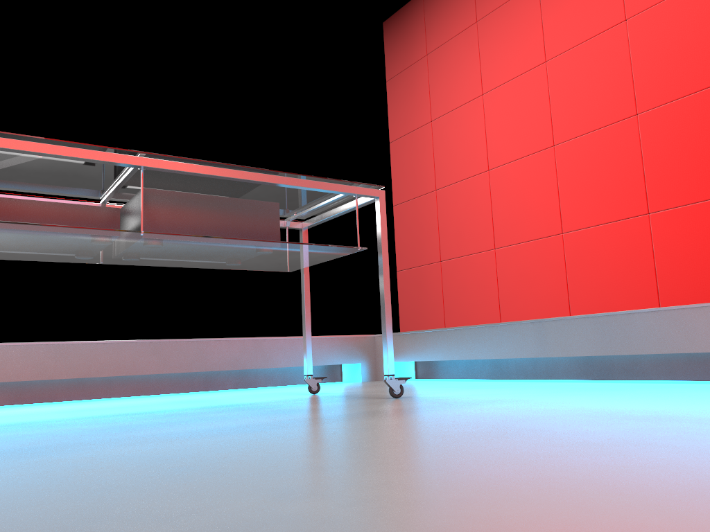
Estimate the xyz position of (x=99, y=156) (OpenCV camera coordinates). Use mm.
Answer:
(-639, -275, 1539)

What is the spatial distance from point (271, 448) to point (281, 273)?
3.12 m

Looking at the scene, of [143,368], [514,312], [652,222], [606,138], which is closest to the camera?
[143,368]

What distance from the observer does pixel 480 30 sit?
3960mm

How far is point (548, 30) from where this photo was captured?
3496mm

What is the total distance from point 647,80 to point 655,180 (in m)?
0.50

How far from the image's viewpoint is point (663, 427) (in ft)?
3.25

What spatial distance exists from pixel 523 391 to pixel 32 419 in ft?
4.91

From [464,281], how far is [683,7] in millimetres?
1903

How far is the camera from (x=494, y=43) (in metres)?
3.85

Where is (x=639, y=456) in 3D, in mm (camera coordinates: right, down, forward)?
(345, 231, 745)

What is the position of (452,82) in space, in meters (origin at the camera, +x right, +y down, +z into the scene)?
(0.66, -1.24, 4.16)

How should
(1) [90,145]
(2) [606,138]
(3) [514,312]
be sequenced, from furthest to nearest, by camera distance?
(3) [514,312], (2) [606,138], (1) [90,145]

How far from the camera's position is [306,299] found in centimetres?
240

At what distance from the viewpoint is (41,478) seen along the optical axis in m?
0.78

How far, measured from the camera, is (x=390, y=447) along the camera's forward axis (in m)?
0.91

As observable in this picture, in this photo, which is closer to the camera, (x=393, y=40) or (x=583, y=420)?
(x=583, y=420)

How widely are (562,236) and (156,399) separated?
2.24 meters

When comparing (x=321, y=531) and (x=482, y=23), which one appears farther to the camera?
(x=482, y=23)

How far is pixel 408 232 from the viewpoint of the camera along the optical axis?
177 inches

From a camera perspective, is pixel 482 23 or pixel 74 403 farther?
pixel 482 23

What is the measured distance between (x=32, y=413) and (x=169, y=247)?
2.57 feet

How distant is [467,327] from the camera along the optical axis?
2802 mm
